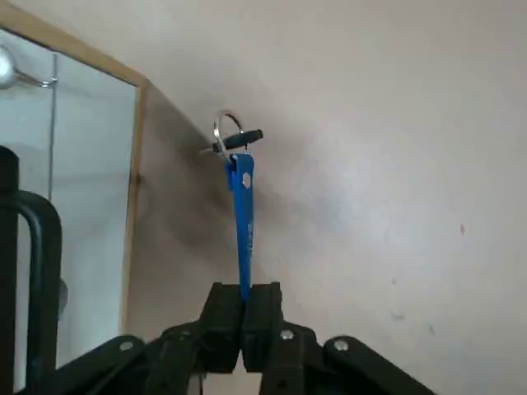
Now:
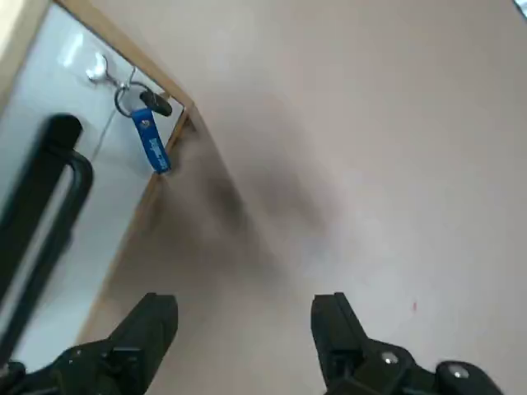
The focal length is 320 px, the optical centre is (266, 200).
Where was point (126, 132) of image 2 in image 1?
[79, 141]
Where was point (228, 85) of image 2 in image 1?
[178, 43]
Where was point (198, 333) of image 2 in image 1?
hidden
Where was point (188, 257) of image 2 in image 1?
[203, 255]
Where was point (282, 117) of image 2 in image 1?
[255, 63]
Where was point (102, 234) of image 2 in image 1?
[99, 265]
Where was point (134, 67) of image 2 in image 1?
[54, 52]
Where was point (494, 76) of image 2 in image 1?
out of view
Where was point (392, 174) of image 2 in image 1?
[401, 90]
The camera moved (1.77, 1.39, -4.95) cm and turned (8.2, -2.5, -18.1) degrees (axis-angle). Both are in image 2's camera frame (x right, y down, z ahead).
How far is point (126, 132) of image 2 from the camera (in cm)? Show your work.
Match in image 1: (79, 141)
Lens distortion: small
With the camera's turn undone = (79, 141) rotated by (-8.2, 2.5, 18.1) degrees = (121, 137)
Parallax in x = 121 - 126 = -5 px, too small to triangulate
Estimated depth: about 27.2 cm
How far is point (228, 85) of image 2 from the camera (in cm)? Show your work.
Match in image 1: (178, 43)
Lens distortion: small
With the camera's turn undone = (178, 43) rotated by (-8.2, 2.5, 18.1) degrees = (240, 81)
Parallax in x = 240 - 228 = 12 px
Pixels from centre = 240 - 266 = -26 px
Depth = (focal length * move right - pixels from centre * move ahead) / parallax = (320 * 1.77 - (-26) * (-4.95)) / 12 = (566.4 - 128.7) / 12 = 437.7 / 12 = 36.5 cm
